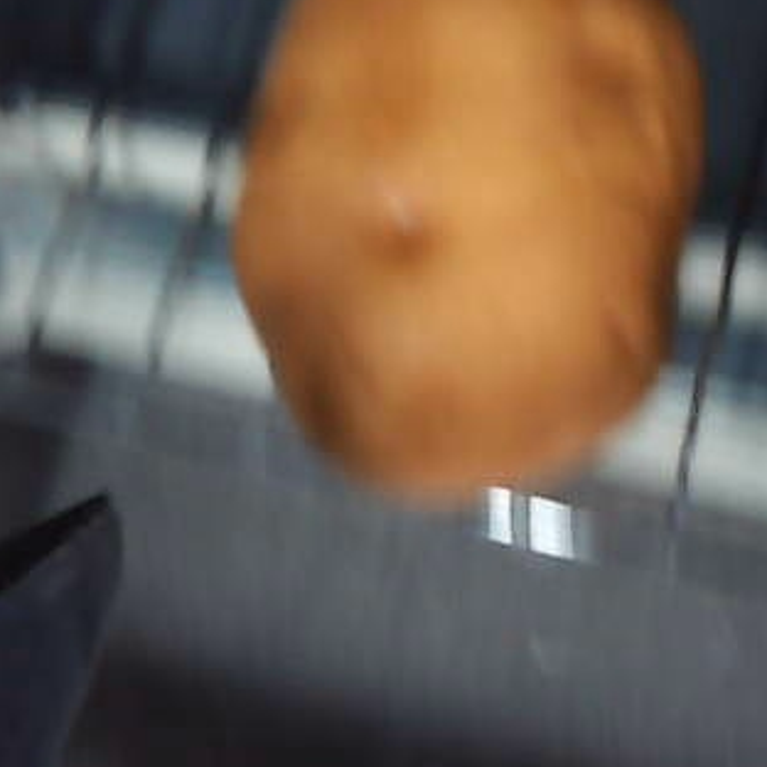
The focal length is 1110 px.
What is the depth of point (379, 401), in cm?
13.8
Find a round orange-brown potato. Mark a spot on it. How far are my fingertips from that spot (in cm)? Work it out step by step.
Where the fingertips would meet: pixel (520, 525), depth ≈ 13.4 cm
Round orange-brown potato: pixel (478, 153), depth ≈ 13.6 cm
Forward = object depth - fingertip depth = 13.6 - 13.4 = 0.2 cm
Right of the fingertips ≈ -0.5 cm
Down from the fingertips ≈ -4.5 cm
Distance = √(forward² + right² + down²) = √(0.2² + (-0.5)² + (-4.5)²) = 4.5 cm
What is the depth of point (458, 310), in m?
0.14
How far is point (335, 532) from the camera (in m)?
0.26
